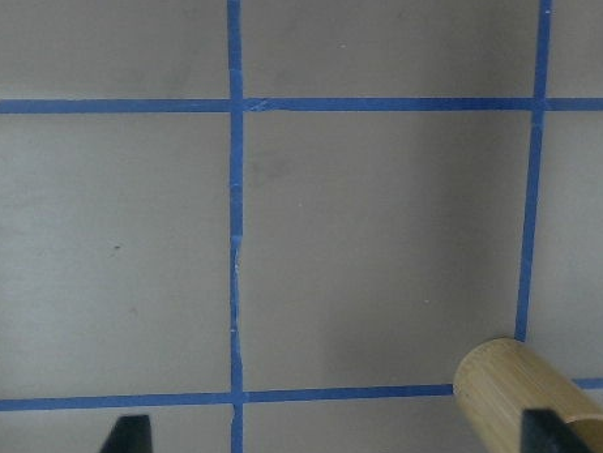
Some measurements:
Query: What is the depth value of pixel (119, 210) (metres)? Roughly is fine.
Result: 0.47 metres
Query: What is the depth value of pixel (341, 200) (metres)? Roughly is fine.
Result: 0.48 metres
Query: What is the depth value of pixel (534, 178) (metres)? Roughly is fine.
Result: 0.49 metres
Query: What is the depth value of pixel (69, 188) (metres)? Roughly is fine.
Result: 0.46 metres
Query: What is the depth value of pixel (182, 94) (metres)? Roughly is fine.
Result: 0.45 metres
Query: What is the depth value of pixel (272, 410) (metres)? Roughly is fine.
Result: 0.51 metres
